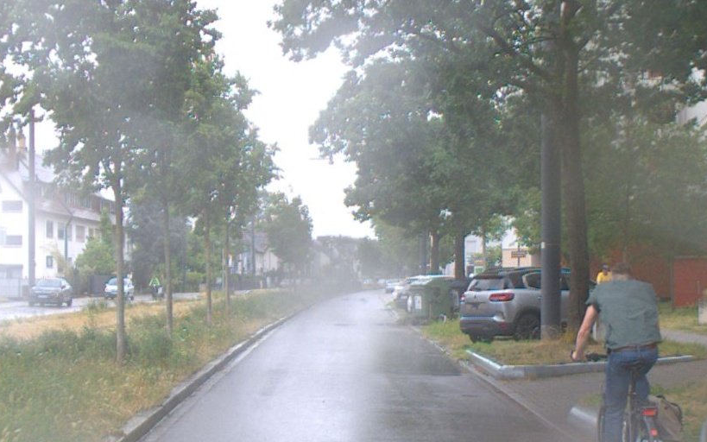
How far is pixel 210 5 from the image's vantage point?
1896cm

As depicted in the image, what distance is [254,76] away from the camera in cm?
4001

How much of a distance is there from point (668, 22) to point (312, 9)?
10307mm

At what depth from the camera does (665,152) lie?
48.5m

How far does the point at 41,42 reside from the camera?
63.1 feet

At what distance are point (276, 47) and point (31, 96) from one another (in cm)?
817

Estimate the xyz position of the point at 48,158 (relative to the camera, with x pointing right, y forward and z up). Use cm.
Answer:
(-422, 1921, 82)

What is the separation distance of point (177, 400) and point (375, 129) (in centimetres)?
2927

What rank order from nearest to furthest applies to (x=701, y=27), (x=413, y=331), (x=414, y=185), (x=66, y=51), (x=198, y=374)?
(x=701, y=27), (x=66, y=51), (x=198, y=374), (x=413, y=331), (x=414, y=185)

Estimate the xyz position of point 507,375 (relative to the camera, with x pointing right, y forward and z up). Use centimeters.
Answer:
(240, 2174, -229)

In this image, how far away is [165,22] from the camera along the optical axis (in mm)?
18024

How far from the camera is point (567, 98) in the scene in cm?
2401

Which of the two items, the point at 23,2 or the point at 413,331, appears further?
the point at 413,331

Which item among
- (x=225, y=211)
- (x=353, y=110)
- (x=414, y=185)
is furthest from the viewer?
(x=414, y=185)

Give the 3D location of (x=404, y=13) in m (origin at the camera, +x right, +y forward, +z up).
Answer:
(0.83, 23.26, 3.28)

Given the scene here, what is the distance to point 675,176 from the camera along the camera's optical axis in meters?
53.0

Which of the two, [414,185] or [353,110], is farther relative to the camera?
[414,185]

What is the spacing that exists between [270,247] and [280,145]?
3651 centimetres

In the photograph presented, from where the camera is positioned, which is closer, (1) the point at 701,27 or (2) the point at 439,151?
(1) the point at 701,27

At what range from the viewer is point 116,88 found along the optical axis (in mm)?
18047

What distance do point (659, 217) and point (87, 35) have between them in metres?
35.2

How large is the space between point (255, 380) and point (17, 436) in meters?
10.5

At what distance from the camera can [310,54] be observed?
2577cm
